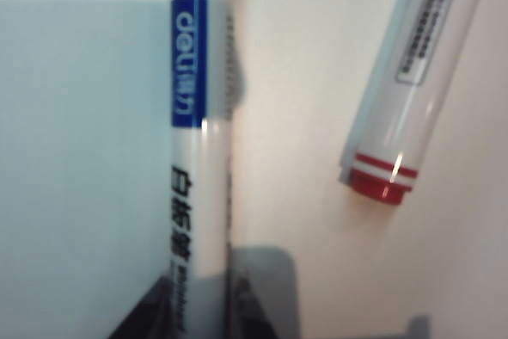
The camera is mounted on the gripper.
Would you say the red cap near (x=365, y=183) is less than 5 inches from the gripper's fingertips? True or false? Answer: true
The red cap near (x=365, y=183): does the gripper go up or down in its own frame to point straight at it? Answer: up
